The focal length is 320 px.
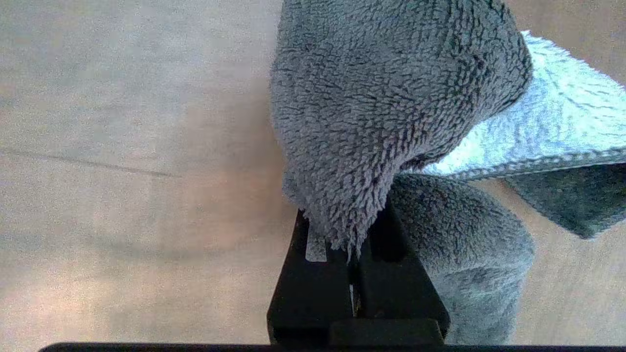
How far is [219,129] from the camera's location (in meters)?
0.156

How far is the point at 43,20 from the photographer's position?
13.4 cm

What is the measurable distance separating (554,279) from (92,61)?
0.929 feet

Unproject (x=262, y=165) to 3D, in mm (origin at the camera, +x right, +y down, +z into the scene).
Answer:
(-26, -7, 162)

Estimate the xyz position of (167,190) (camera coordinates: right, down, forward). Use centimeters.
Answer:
(-6.9, 0.5, 14.9)

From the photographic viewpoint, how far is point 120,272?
14.5 centimetres

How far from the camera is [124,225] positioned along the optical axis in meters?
0.141

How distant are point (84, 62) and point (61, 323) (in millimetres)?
122

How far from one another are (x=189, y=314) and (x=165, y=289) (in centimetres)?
1.8

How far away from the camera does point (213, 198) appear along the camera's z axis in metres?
0.154

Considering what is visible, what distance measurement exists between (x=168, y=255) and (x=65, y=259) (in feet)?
0.145

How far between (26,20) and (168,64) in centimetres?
5.8

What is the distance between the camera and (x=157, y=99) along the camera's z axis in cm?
14.7

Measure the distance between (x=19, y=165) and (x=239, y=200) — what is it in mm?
95

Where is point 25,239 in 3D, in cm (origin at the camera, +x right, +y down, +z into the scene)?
(-12.6, 2.6, 13.7)

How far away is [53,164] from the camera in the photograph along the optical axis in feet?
0.448

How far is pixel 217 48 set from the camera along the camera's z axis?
0.150 meters

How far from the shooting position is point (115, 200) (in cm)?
14.0
